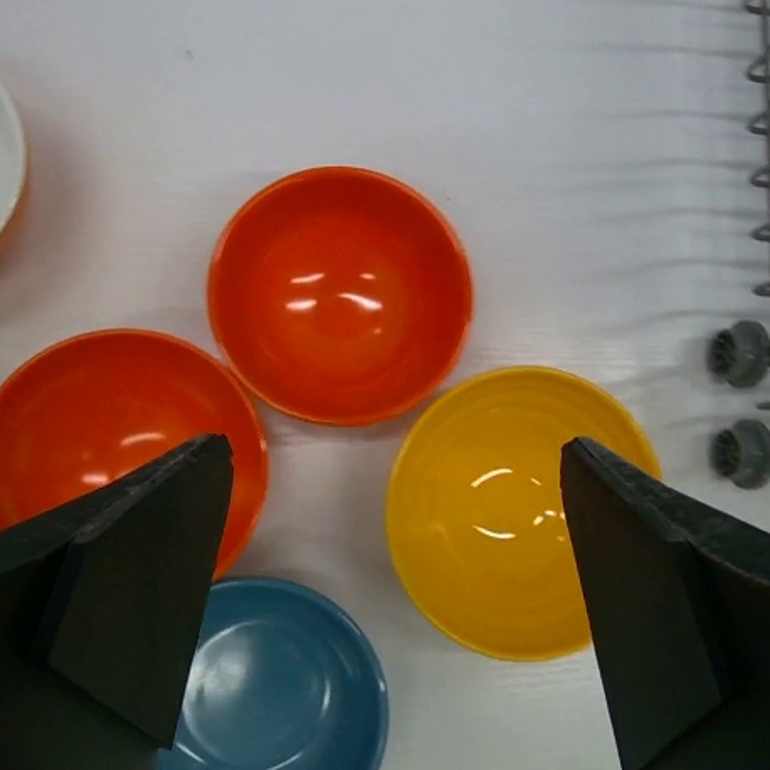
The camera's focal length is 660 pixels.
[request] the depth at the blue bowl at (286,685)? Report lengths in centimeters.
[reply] That's 29.5 cm.
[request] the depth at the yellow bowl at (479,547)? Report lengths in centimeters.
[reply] That's 30.1 cm.
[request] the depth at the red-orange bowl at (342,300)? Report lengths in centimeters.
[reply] That's 30.5 cm.
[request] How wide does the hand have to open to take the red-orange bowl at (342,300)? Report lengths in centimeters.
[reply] I'd estimate 11.0 cm.
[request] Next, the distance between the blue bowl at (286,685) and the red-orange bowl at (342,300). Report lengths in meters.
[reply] Close to 0.177 m.
